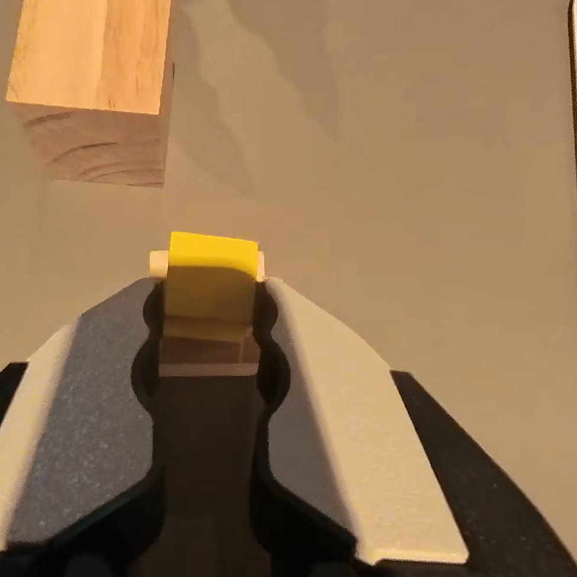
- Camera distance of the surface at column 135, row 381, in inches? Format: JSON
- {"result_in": 3}
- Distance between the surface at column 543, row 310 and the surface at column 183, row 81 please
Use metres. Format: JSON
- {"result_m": 0.19}
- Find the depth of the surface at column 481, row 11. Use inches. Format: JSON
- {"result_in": 10}
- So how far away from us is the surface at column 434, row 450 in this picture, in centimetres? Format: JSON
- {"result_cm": 8}
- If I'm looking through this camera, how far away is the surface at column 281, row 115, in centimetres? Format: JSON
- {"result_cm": 22}
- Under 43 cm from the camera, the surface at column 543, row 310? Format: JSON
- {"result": true}
